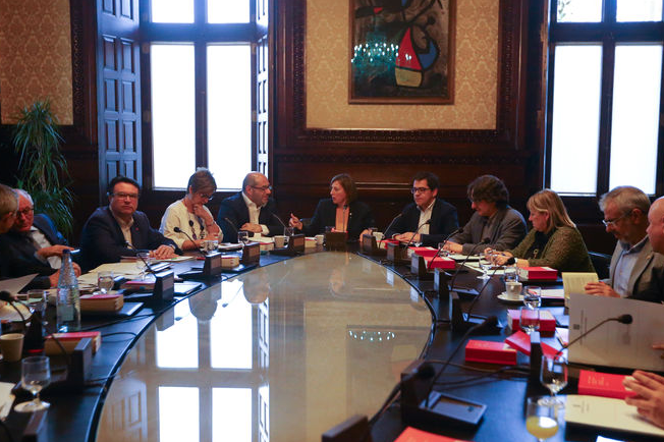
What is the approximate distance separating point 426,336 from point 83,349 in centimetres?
128

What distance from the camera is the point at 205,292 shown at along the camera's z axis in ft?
11.6

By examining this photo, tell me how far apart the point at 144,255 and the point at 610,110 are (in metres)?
5.43

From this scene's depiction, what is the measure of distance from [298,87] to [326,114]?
40cm

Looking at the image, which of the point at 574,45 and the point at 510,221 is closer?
the point at 510,221

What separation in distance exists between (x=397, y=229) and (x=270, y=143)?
196 centimetres

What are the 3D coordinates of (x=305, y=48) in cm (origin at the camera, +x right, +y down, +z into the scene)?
(-28, -178, 702)

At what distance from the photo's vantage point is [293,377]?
217 cm

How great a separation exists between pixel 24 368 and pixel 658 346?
1.81 m

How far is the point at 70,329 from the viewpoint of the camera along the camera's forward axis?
104 inches

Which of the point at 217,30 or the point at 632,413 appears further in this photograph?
the point at 217,30

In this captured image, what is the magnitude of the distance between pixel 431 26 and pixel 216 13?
2507 mm

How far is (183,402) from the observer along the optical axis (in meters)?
1.93

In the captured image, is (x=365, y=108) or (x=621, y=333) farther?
(x=365, y=108)

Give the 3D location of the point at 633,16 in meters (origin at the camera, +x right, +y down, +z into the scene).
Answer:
(3.21, -2.17, 7.16)

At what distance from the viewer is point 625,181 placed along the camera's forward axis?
23.9 feet

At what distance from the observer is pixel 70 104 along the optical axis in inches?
272

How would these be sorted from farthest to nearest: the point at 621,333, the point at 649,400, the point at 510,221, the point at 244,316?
the point at 510,221, the point at 244,316, the point at 621,333, the point at 649,400

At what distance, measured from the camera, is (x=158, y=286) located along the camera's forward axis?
3175mm

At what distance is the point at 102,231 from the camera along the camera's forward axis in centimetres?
435

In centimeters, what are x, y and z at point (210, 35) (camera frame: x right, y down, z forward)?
(-138, -211, 774)

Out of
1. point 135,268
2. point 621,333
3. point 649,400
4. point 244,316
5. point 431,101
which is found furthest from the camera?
point 431,101

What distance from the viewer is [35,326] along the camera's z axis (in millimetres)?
2334
